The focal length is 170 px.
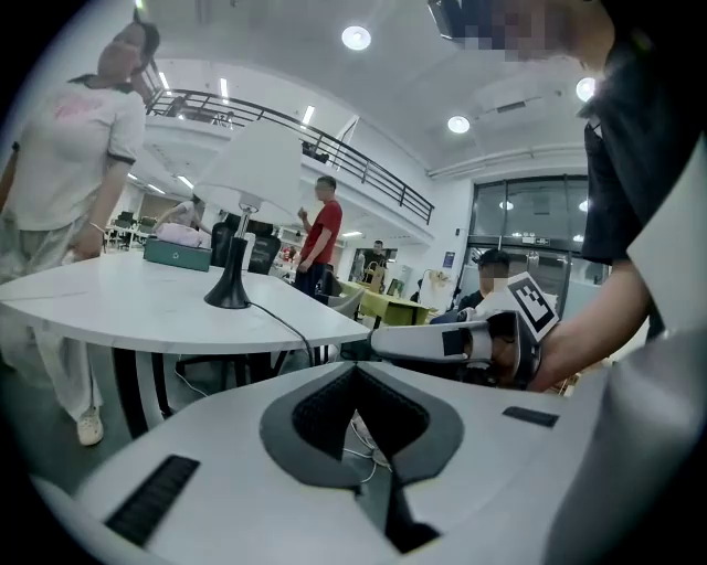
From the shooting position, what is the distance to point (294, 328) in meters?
0.278

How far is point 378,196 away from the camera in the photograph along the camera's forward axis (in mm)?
3586

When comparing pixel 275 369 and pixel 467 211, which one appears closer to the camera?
pixel 275 369

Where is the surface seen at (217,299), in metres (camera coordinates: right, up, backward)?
(-0.251, -0.034, -0.258)

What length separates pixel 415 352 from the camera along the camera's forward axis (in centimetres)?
11.9

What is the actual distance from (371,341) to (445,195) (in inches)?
222.94

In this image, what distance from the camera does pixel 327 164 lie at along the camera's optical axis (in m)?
3.101

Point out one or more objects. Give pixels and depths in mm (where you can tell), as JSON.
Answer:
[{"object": "white counter", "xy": [133, 305]}, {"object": "lamp", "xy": [245, 203], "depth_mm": 270}]

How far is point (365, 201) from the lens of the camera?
11.459ft

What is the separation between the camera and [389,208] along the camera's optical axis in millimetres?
3773

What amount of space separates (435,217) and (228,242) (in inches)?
202.98

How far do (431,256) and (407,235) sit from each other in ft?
3.074

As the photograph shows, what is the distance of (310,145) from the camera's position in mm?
2845

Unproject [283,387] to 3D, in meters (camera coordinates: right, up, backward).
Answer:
(-0.034, -0.052, -0.070)

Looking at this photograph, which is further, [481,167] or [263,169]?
[481,167]

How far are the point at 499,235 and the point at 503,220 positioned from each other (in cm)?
44.0

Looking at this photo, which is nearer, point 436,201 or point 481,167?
point 481,167

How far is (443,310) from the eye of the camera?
3792 millimetres
